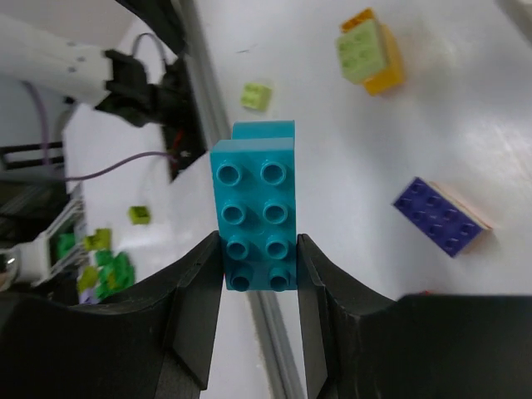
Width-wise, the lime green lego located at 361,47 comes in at 0.041 metres.
